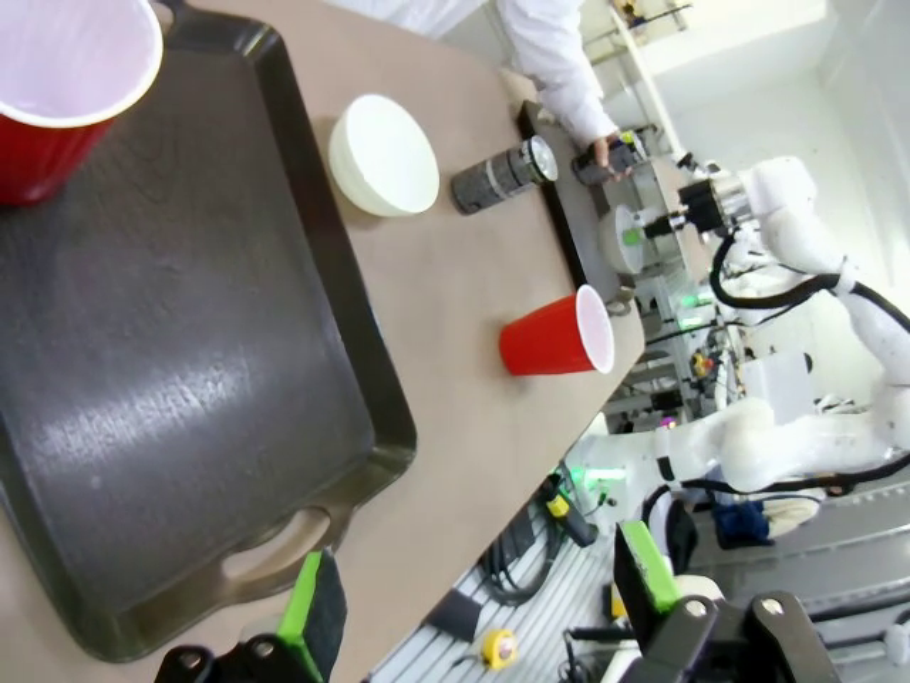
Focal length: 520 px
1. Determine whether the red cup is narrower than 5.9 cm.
No.
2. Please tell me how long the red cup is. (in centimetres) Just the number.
13.0
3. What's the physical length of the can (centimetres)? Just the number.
12.2
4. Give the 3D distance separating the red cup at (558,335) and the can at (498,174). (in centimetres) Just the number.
18.2
